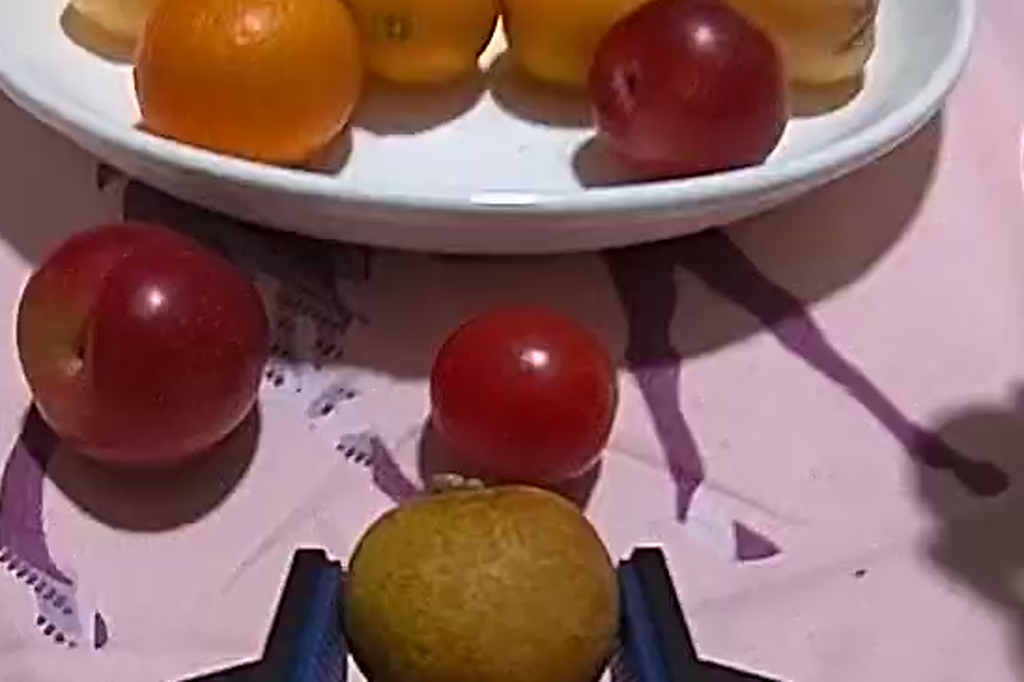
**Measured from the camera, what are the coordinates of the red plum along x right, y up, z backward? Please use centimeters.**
-5.1, -0.6, -17.0

